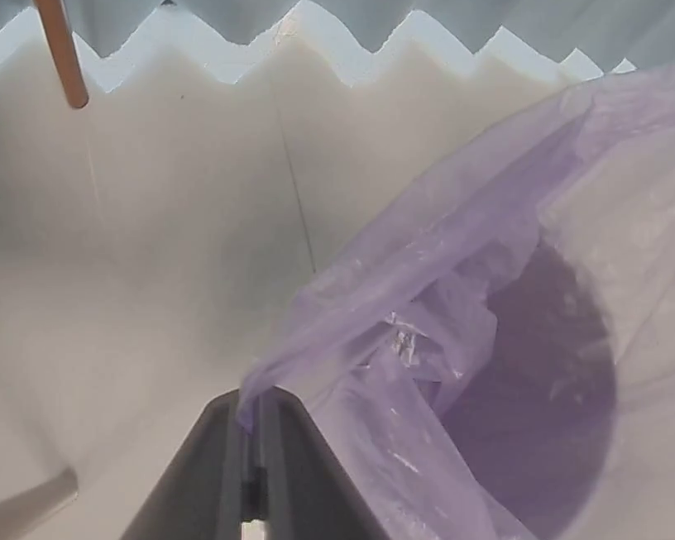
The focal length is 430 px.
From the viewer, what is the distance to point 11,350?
1.169 feet

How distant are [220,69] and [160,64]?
86 mm

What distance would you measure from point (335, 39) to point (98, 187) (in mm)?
436

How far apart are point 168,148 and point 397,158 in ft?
1.021

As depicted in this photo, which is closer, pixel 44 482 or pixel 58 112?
pixel 44 482

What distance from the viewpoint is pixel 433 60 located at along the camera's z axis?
2.247ft

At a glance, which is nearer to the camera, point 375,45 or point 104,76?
point 104,76

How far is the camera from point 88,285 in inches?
15.86

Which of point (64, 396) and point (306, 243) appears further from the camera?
point (306, 243)

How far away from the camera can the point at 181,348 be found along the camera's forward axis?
0.422 metres

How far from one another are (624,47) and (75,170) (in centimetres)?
104.6

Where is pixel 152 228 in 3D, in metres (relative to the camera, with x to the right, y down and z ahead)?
(-0.204, -0.041, 0.446)

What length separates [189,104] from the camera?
19.91 inches

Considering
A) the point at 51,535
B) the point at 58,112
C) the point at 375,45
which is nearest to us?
the point at 51,535

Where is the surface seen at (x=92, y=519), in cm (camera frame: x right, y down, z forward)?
(-21.5, 25.0, 34.6)

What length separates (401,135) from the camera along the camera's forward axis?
1.988ft

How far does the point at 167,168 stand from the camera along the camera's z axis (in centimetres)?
47.1

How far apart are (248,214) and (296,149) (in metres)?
0.116

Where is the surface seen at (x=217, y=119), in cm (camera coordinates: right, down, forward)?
(-15.2, -19.2, 51.3)

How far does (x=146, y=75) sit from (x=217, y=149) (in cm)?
15.4

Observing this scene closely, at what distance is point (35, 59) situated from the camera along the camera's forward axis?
0.441m

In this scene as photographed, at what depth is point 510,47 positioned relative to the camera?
0.767 m

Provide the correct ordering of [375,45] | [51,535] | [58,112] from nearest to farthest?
[51,535] < [58,112] < [375,45]
